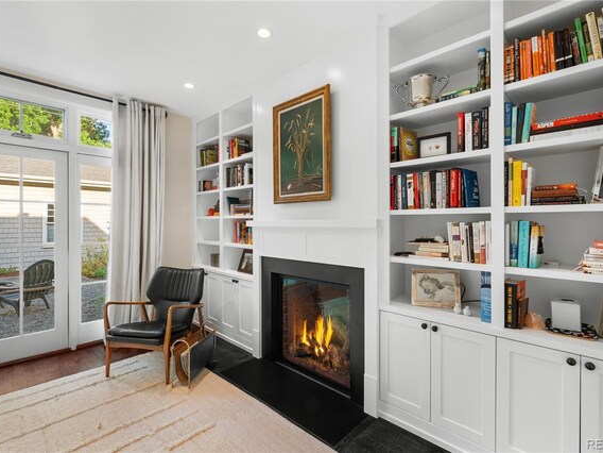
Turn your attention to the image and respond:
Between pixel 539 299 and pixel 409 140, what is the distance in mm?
1274

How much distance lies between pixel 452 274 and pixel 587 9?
5.11 ft

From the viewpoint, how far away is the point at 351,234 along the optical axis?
2.33 m

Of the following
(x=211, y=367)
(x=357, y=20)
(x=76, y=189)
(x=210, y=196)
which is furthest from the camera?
(x=210, y=196)

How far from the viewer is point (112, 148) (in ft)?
12.1

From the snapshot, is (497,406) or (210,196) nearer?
(497,406)

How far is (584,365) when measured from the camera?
4.62 ft

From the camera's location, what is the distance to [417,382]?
1.99 metres

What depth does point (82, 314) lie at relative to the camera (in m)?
3.57

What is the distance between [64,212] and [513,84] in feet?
13.3

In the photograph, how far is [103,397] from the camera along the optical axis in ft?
8.21

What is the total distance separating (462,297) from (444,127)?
119 centimetres

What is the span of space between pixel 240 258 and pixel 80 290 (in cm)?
171

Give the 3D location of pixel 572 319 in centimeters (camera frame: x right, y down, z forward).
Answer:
(139, 48, 157)

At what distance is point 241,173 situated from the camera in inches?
140

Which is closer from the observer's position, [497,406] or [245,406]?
[497,406]

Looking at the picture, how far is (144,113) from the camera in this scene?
3754 mm

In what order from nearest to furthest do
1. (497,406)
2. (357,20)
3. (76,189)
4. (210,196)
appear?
(497,406)
(357,20)
(76,189)
(210,196)

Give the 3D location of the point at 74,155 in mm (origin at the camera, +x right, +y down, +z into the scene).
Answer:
(-2402, -751, 3490)

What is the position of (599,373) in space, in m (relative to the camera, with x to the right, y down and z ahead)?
(1.35, 0.66, 1.37)

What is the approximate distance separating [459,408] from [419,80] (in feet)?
6.68

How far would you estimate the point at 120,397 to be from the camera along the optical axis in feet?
8.19

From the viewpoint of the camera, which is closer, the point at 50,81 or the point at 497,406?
the point at 497,406
